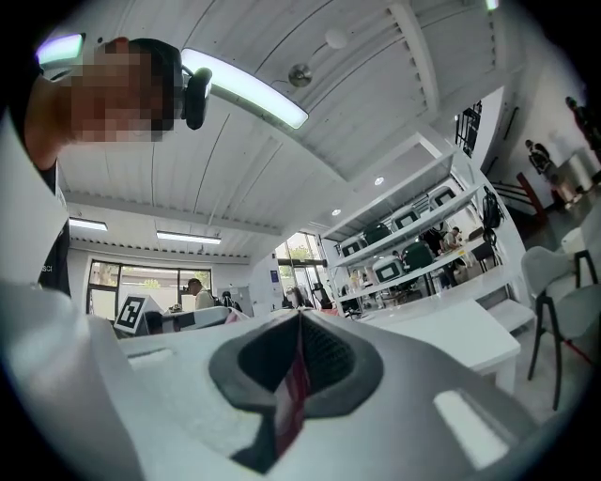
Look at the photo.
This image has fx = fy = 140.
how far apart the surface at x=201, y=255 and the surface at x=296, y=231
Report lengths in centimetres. I'd say 287.9cm.
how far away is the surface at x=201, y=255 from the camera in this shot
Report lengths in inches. 143.7in from the camera.
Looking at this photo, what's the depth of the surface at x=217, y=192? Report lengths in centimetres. 205.0cm, roughly.
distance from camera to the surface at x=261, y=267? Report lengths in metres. Close to 4.995m.
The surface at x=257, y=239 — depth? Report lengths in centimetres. Roughly 381.6cm from the viewpoint.
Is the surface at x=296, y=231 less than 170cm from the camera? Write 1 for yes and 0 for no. 0
